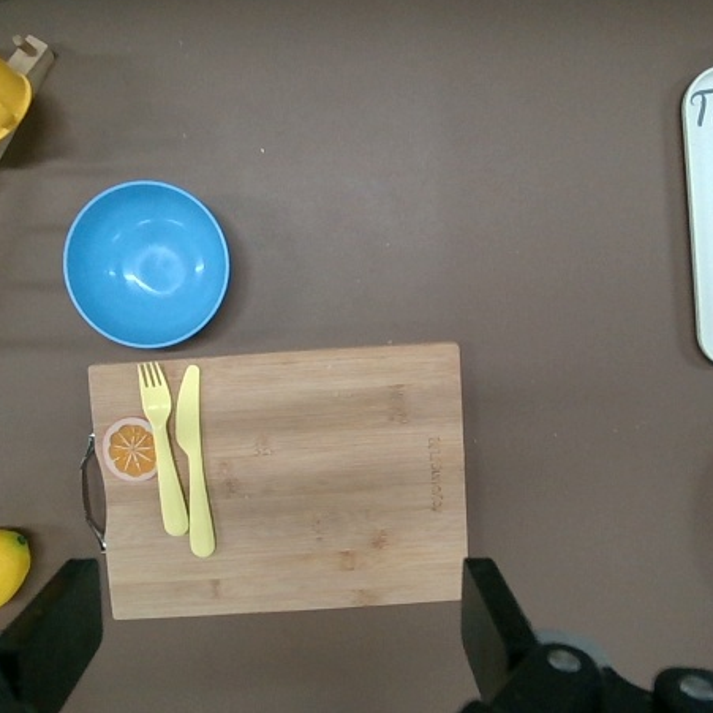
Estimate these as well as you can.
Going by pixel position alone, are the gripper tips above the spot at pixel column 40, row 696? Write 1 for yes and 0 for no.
1.

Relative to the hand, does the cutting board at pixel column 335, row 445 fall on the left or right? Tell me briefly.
Going by the photo, right.

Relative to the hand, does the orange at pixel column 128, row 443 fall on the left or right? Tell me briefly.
Going by the photo, left.

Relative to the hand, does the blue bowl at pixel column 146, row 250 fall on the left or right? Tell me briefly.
Going by the photo, left.

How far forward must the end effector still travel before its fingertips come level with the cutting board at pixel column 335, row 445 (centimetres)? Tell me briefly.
I'd say 37.8 centimeters.

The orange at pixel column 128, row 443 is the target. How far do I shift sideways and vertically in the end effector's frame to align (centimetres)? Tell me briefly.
The gripper should go 16.1 centimeters left and 6.2 centimeters down.

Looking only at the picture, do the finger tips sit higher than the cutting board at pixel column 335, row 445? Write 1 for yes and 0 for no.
0.

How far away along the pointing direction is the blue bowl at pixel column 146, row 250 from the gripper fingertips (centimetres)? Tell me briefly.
37.8 centimeters or so.

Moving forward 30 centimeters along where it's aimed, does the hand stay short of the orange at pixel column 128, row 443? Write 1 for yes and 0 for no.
1

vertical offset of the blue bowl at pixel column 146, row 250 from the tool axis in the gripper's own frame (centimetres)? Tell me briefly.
Roughly 10.8 centimeters up.

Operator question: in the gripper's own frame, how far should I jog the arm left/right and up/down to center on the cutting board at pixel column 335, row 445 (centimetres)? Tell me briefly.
Move the gripper 2.3 centimeters right and 6.4 centimeters down.

